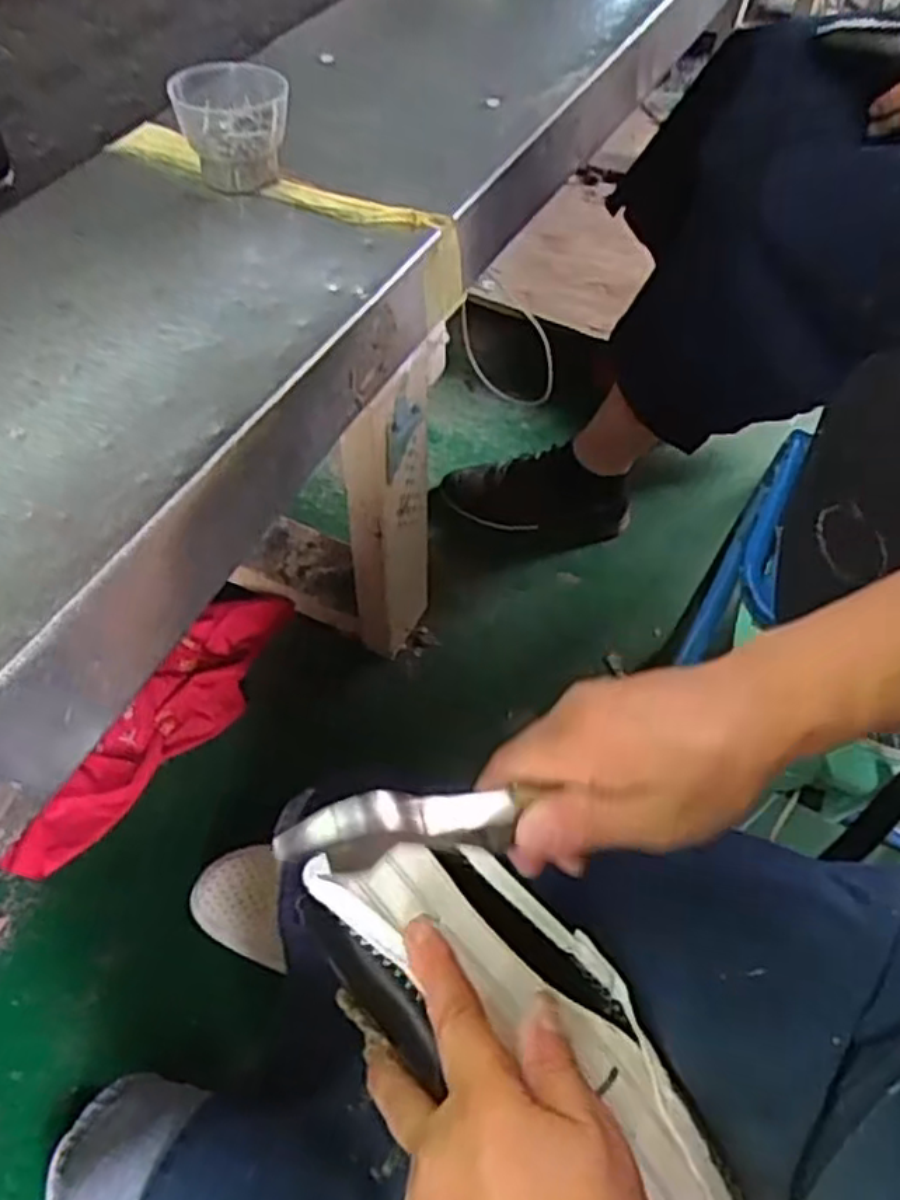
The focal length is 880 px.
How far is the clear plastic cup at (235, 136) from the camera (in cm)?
50.5
